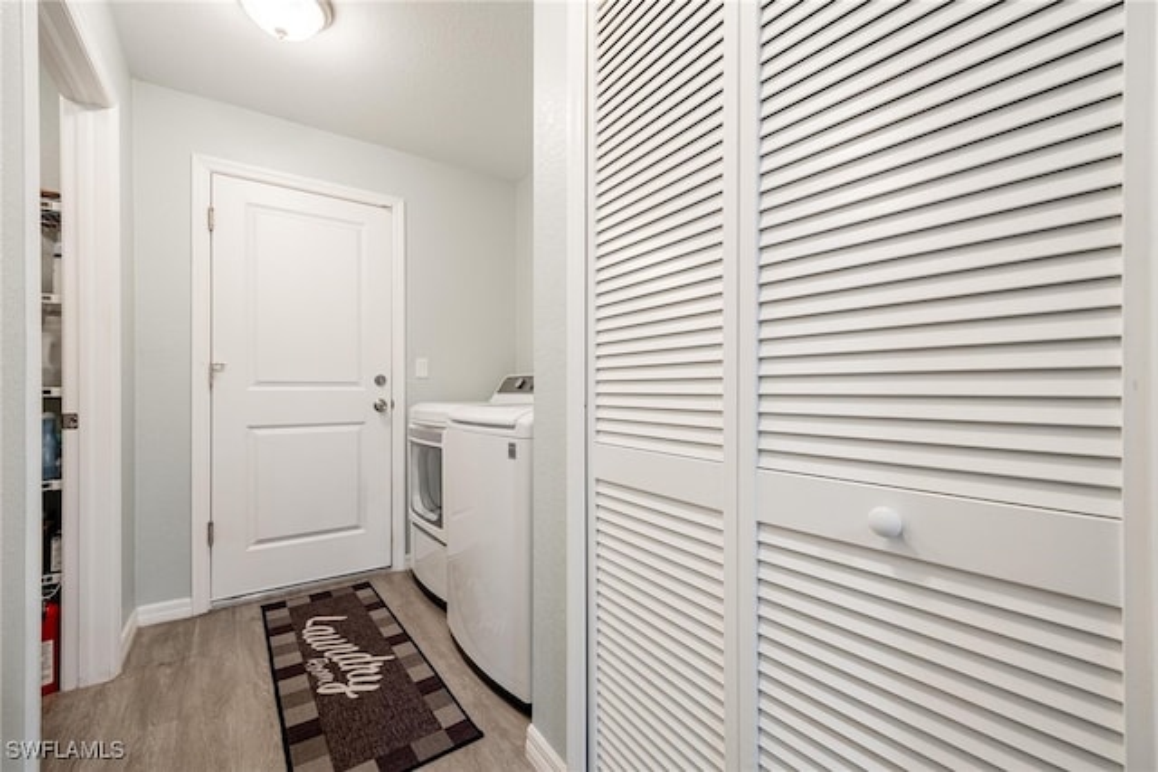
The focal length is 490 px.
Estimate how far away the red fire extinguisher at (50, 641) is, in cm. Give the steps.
Edge pixels: (51, 599), (49, 694)
Real span ≈ 30.5 cm
Span in the image = sqrt((51 - 49)^2 + (694 - 599)^2) = 95 px
Distance = focal length * real span / span in the image = 490 * 30.5 / 95 = 157.3 cm
